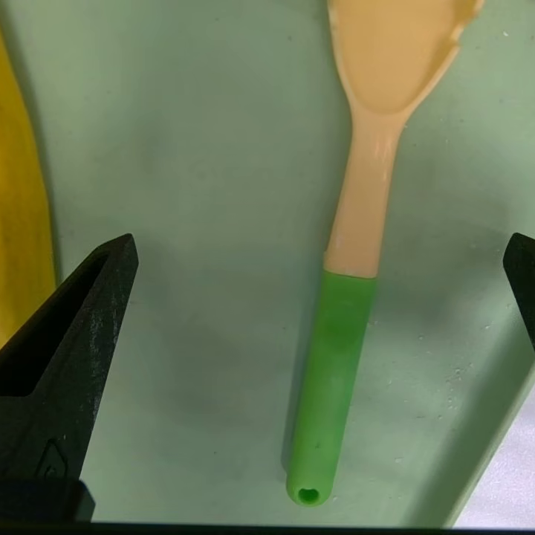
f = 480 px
The camera is separated from the green handle seen at column 344, row 303 by 13 cm.
